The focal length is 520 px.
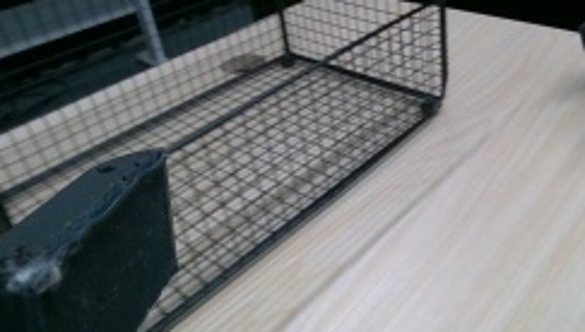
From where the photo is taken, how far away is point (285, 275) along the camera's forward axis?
12.78 inches

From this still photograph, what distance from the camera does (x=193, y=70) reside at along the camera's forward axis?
1.948ft

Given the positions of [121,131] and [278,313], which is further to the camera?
[121,131]

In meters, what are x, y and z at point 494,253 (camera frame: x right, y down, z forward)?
(0.123, 0.054, 0.308)

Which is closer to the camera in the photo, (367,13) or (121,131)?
(121,131)

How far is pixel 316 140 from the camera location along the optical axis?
0.437 metres

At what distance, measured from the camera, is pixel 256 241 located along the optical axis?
0.351 m

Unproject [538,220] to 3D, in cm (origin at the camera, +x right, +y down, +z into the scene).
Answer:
(15.9, 3.5, 32.3)

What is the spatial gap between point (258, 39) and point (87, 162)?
0.271m

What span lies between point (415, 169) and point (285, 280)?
5.27 inches

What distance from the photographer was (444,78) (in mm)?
429

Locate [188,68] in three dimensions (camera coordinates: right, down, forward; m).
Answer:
(-0.113, -0.110, 0.598)

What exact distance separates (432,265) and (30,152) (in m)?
0.369

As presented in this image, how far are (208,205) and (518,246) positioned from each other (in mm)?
215

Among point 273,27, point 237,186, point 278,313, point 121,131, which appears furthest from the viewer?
point 273,27

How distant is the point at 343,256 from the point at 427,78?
246 millimetres

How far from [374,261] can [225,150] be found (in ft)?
0.585

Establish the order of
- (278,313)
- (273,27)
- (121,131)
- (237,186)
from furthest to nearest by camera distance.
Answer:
(273,27) > (121,131) > (237,186) > (278,313)

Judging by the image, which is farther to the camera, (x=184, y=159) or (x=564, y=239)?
(x=184, y=159)

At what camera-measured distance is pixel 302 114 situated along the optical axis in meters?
0.478

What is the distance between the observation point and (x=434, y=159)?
39.3cm

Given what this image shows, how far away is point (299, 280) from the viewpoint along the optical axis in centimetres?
31.9

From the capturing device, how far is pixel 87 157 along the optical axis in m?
0.469
